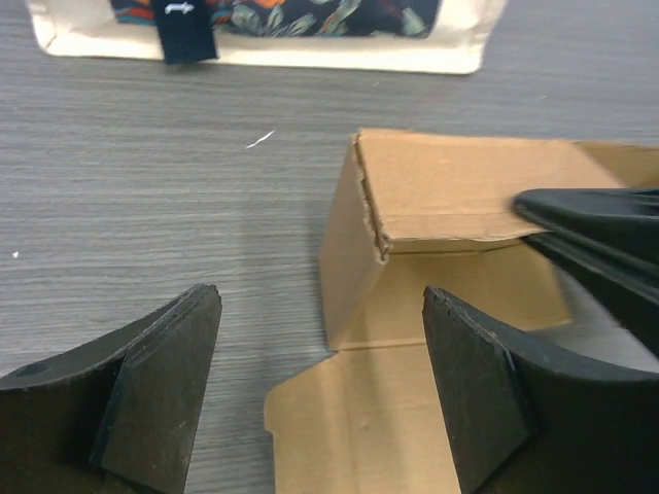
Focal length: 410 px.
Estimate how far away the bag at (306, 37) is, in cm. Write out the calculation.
Physical size ≈ 33.9 cm
Edge pixels: (37, 37), (487, 37)
Size in the image = 487 - 37 = 450 px
Distance = focal length × physical size / size in the image = 410 × 33.9 / 450 = 30.9 cm
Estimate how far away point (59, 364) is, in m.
0.079
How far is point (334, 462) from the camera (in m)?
0.200
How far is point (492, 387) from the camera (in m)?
0.087
